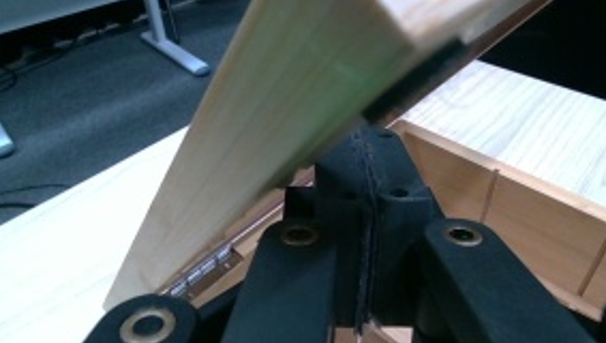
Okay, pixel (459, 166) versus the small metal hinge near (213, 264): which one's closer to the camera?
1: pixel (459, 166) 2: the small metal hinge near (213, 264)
2
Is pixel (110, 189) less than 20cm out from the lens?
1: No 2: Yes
1
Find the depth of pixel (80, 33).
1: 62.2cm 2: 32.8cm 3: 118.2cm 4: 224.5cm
4
